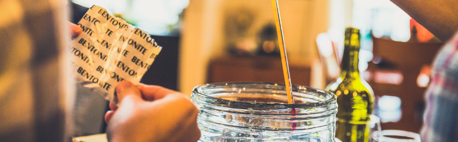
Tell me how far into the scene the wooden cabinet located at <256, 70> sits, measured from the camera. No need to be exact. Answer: About 365cm.
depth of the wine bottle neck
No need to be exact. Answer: About 81cm.
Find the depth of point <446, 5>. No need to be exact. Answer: About 59cm.
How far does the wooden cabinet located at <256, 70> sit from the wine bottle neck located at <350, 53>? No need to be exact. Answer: About 284cm.
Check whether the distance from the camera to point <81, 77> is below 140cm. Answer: Yes.
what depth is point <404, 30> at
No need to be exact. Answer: About 462cm.
